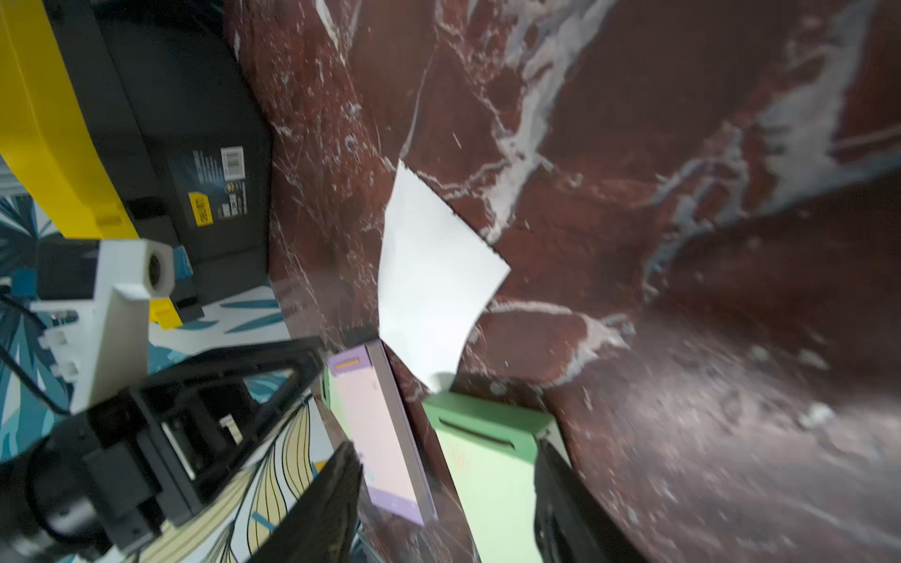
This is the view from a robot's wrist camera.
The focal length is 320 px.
From the end effector fingertips to the small torn white scrap seen at (442, 272) it is 10.1 cm.
